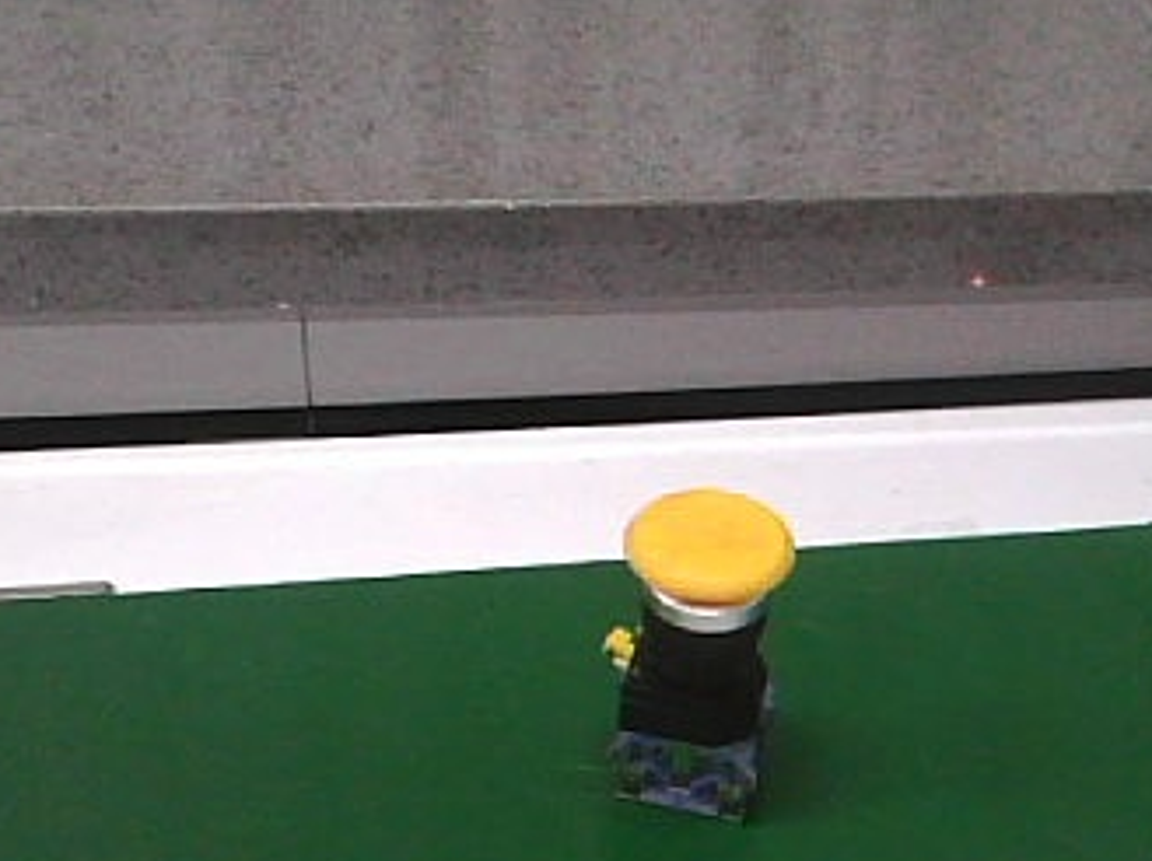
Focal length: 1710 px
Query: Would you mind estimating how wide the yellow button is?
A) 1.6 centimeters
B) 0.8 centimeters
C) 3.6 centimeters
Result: C
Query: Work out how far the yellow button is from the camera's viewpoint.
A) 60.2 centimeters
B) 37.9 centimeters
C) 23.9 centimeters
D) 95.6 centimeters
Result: B
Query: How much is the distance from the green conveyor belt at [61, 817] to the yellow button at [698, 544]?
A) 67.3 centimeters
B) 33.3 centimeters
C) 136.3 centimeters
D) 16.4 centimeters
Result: D
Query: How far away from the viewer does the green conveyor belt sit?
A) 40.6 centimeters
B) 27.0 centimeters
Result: A
